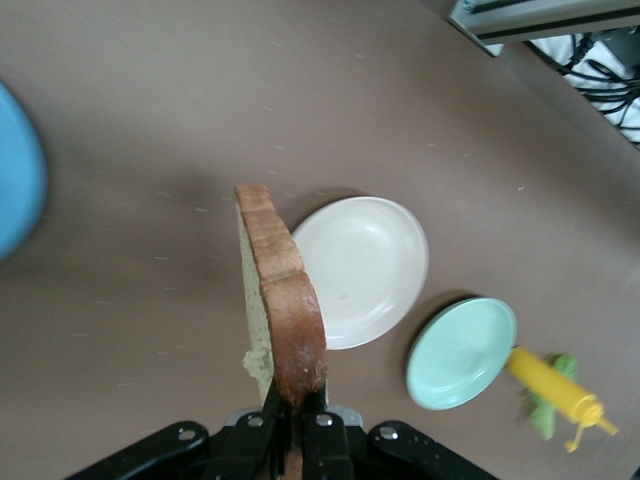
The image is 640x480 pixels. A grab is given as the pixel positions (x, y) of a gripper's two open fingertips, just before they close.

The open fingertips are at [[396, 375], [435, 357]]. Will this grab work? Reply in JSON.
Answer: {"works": true}

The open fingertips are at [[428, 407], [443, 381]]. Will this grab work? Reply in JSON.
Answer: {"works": true}

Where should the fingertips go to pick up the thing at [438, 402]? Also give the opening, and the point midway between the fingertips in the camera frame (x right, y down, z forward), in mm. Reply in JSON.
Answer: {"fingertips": [[395, 370], [437, 356]], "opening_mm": 78, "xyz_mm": [145, 184, 598]}

